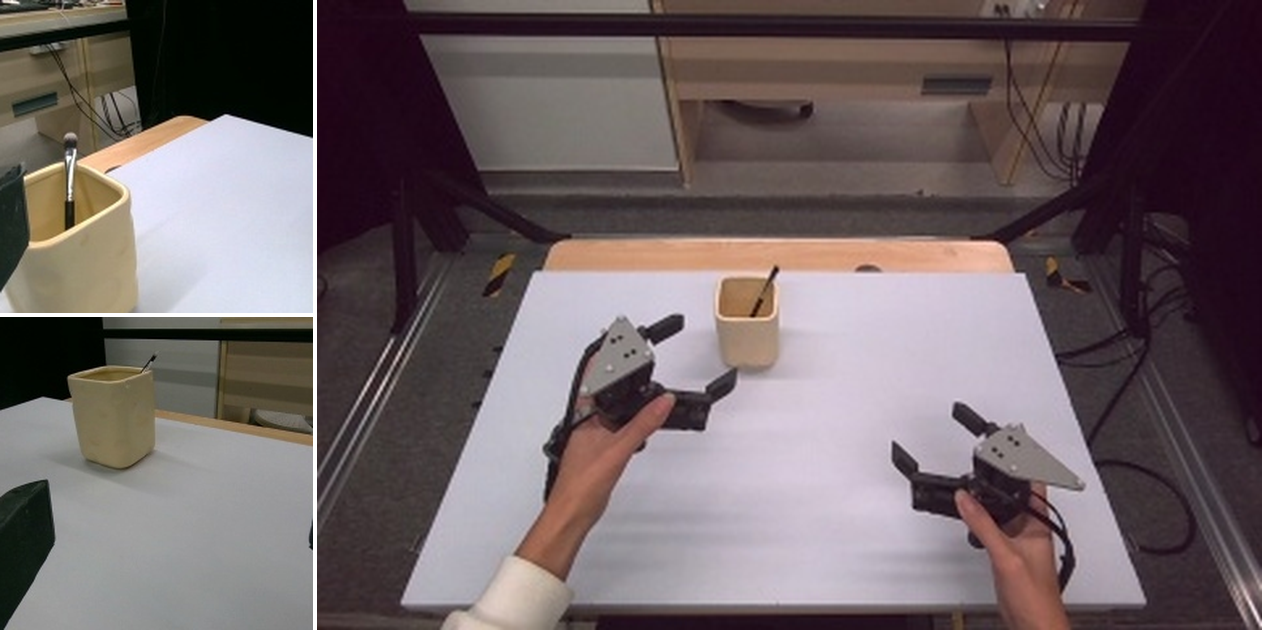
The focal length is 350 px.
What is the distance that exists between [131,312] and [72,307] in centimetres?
7.4

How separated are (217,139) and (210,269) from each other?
0.281 m

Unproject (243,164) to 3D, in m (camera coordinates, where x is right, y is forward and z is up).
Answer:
(0.122, 0.483, -0.011)

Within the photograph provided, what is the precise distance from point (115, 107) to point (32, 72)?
1.926 feet

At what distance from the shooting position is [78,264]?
20.7 centimetres

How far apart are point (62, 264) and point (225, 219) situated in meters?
0.220

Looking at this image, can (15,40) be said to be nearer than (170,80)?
Yes

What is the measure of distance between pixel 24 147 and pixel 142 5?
1107mm

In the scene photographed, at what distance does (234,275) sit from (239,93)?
1293 millimetres

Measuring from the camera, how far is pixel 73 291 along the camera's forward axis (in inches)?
8.37

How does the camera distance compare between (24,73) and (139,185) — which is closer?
(139,185)

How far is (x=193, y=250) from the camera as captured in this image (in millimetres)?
337

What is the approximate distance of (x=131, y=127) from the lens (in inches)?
82.64

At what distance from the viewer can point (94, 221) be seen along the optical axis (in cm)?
20.7

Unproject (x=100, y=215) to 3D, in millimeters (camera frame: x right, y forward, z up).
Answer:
(-34, 211, -36)

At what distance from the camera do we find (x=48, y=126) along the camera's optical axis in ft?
6.743

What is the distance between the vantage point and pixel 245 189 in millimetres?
427

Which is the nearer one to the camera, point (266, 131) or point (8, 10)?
point (266, 131)

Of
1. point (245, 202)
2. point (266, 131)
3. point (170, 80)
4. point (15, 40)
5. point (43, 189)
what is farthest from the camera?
point (170, 80)

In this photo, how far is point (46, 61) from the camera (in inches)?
58.02

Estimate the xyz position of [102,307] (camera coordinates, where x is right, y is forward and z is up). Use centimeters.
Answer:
(-3.8, 23.9, -10.5)

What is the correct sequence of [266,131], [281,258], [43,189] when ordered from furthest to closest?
[266,131] > [281,258] > [43,189]

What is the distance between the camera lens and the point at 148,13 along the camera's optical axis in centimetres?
139.5
